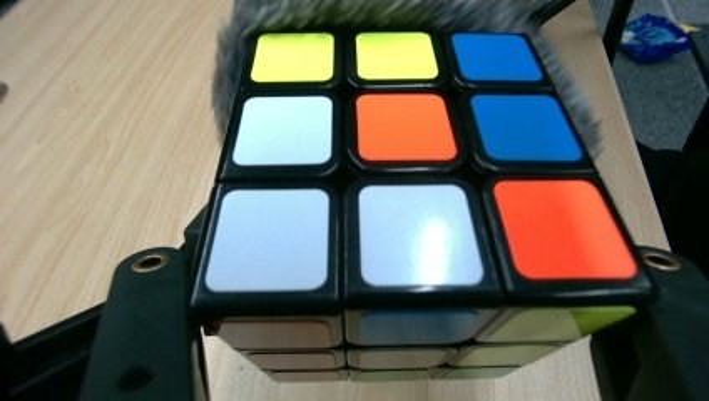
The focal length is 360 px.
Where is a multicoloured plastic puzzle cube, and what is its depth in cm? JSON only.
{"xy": [418, 157], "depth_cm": 7.1}
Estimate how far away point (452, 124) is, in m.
0.076
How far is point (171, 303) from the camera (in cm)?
6.4
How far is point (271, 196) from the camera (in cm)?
6.8
